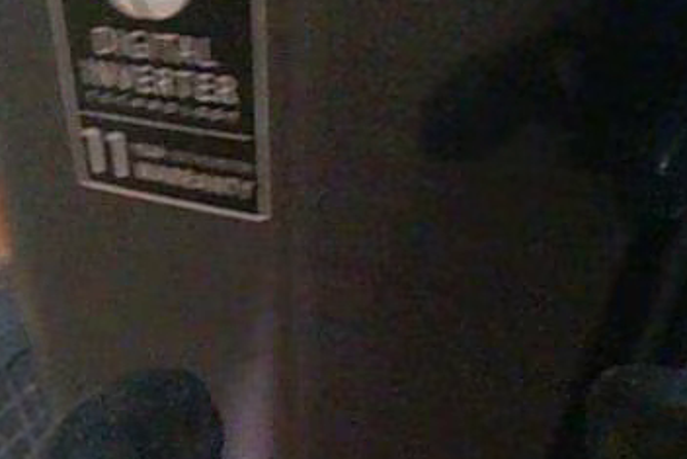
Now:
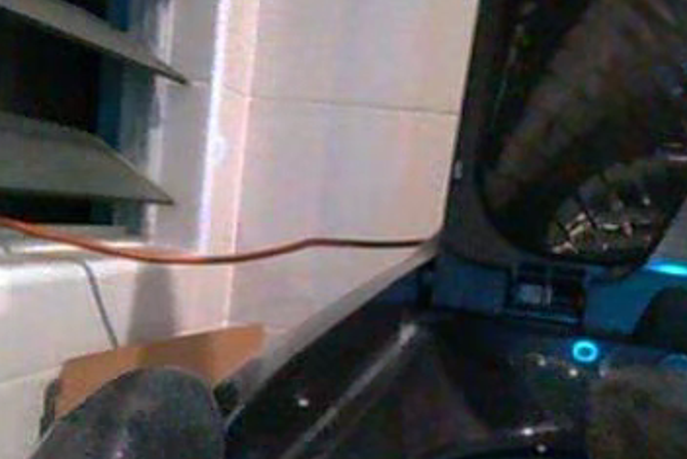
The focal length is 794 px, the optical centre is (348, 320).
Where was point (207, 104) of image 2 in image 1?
out of view
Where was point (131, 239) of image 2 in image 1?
out of view
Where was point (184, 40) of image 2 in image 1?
out of view
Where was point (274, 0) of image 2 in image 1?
out of view
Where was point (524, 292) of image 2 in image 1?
out of view
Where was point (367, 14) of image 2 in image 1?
out of view
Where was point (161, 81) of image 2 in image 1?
out of view
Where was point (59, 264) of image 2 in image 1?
out of view
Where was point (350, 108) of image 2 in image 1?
out of view
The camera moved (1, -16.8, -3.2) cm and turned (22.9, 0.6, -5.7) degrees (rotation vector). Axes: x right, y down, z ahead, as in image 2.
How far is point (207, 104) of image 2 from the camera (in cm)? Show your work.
Same point in image 1: out of view, so can't triangulate
Depth by eye ≈ 104.1 cm
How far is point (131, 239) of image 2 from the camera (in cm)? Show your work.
Same point in image 1: out of view, so can't triangulate
Depth by eye ≈ 103.6 cm
